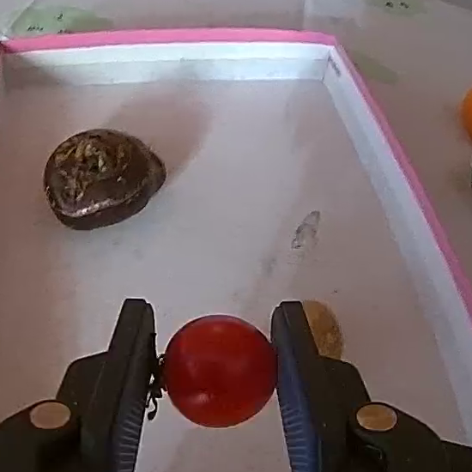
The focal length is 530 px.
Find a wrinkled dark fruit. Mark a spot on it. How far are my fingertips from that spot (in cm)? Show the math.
Where the fingertips would meet: at (209, 313), depth ≈ 13.1 cm
Wrinkled dark fruit: at (100, 177), depth ≈ 20.5 cm
Ahead = object depth - fingertip depth = 20.5 - 13.1 = 7.4 cm
Right of the fingertips ≈ -4.3 cm
Down from the fingertips ≈ -3.4 cm
Total distance = sqrt(ahead^2 + right^2 + down^2) = sqrt(7.4^2 + (-4.3)^2 + (-3.4)^2) = 9.2 cm
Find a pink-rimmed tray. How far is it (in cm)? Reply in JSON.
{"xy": [403, 171], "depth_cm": 22.2}
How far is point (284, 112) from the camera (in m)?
0.280
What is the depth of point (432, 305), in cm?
20.0
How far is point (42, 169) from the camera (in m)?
0.237
